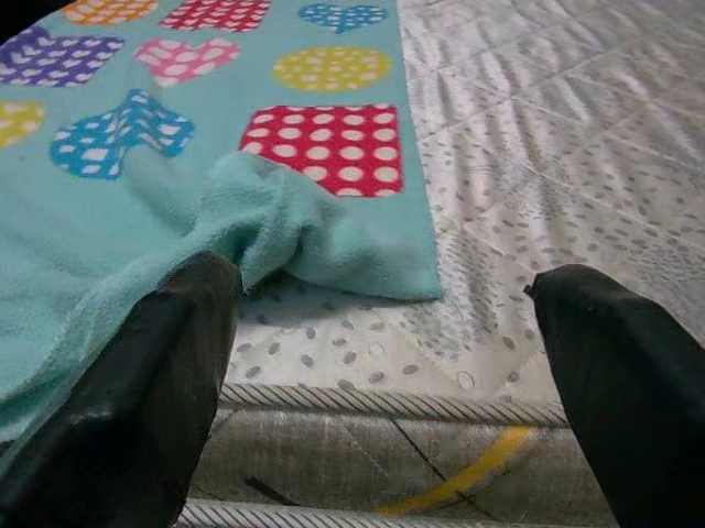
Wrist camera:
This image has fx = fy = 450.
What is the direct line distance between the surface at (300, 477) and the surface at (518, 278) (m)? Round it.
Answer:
0.18m
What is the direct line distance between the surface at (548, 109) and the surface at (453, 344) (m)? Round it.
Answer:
0.32m
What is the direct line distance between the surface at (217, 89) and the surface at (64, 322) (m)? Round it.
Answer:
0.32m
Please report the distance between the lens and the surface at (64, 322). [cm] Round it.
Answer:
24cm
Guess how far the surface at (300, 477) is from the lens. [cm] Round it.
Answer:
22cm
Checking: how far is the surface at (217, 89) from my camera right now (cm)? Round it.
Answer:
47cm
